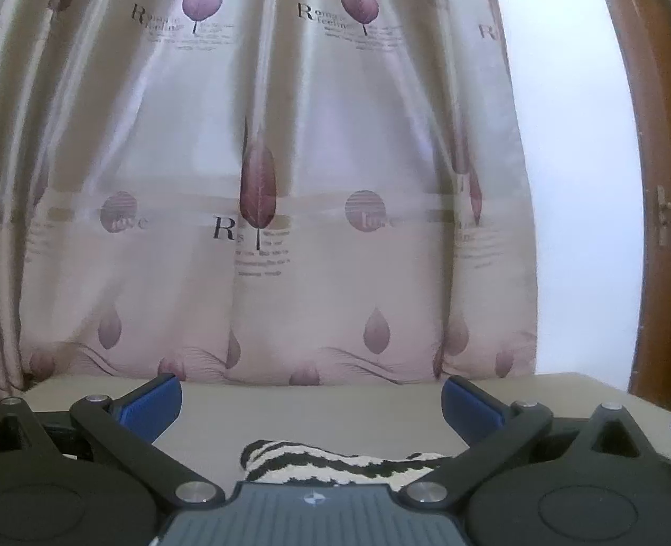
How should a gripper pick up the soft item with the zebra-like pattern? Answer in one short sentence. Pinch a raised fold of the fabric gently and lift it slowly.
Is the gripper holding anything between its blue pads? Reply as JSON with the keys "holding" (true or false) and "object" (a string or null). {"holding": false, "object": null}
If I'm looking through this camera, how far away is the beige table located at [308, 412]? approximately 23.7 inches
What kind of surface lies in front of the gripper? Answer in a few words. A plain beige flat surface
